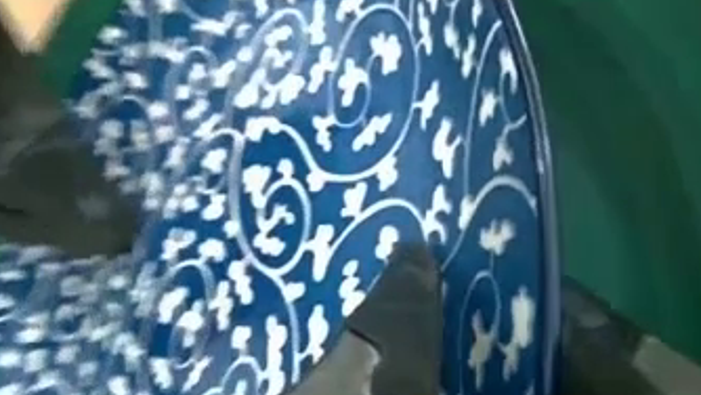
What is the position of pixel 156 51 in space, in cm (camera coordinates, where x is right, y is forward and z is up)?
(-5.3, 19.5, 4.1)

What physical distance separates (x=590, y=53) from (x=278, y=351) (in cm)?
9.3

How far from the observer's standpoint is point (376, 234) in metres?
0.140

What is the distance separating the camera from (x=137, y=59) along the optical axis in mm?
197

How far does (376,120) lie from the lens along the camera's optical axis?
5.71 inches

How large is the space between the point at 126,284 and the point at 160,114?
0.151 ft

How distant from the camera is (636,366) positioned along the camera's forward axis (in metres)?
0.065

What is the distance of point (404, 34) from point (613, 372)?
0.088m

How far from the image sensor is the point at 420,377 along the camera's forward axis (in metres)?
0.066

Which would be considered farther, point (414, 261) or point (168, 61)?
point (168, 61)

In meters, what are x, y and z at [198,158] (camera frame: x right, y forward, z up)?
(-0.039, 0.186, 0.011)

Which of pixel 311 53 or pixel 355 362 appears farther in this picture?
pixel 311 53

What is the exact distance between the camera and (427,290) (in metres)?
0.087

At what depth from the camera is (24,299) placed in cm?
20.2

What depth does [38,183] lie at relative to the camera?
17.3cm

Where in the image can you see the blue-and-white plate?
(338, 227)

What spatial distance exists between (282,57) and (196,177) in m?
0.039
